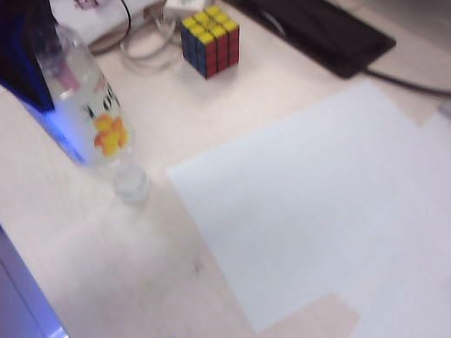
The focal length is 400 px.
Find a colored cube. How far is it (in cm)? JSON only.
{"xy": [208, 32], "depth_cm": 51.5}
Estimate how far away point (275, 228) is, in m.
0.43
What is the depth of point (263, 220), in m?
0.43
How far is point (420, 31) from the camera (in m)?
0.58
